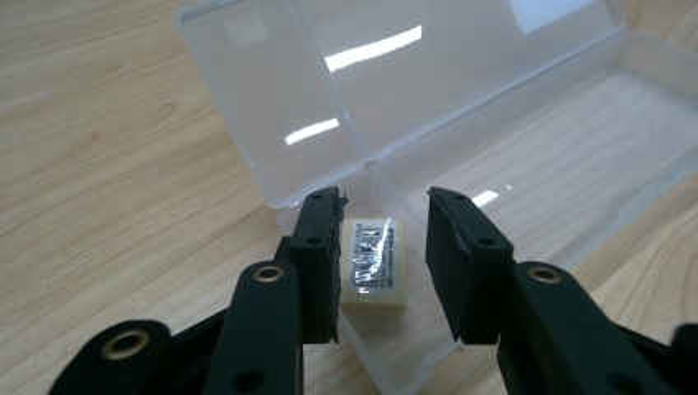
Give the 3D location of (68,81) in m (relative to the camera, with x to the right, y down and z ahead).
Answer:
(-0.176, -0.073, 0.222)

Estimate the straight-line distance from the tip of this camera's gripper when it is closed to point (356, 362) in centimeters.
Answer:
4.7

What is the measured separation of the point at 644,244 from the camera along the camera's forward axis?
0.135 meters

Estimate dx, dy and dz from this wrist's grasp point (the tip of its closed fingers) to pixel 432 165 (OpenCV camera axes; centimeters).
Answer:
(2.9, -2.2, 5.1)

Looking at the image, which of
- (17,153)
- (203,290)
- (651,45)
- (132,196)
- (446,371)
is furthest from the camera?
(651,45)

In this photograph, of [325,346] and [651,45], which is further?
[651,45]

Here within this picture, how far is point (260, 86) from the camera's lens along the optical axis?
124mm

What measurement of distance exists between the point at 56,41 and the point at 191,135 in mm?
164

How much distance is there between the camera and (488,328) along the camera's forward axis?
0.249 feet

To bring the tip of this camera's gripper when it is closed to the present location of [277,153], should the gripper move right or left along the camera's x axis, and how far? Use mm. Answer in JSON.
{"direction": "left", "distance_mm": 35}

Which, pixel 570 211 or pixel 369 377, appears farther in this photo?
pixel 570 211

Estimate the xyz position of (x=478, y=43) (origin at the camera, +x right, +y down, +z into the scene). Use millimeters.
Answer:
(59, -71, 163)

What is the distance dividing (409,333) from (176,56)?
0.223m

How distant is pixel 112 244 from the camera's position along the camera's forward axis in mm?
148

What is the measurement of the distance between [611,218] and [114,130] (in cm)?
24.1

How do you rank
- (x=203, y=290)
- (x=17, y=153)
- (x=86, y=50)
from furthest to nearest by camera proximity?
(x=86, y=50), (x=17, y=153), (x=203, y=290)

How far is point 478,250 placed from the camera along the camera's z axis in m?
0.071

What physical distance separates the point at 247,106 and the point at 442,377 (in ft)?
0.358

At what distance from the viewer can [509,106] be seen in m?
0.176

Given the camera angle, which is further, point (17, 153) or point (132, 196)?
point (17, 153)

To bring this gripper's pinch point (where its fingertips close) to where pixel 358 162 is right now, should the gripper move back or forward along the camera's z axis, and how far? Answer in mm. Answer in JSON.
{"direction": "forward", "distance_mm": 27}

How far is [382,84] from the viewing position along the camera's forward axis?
14.4 centimetres

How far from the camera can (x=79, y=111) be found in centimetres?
20.3

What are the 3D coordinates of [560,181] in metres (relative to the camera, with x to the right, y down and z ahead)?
(0.092, -0.007, 0.155)

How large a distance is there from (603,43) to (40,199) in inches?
11.66

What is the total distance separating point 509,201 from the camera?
151 millimetres

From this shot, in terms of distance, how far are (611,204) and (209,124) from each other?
193 mm
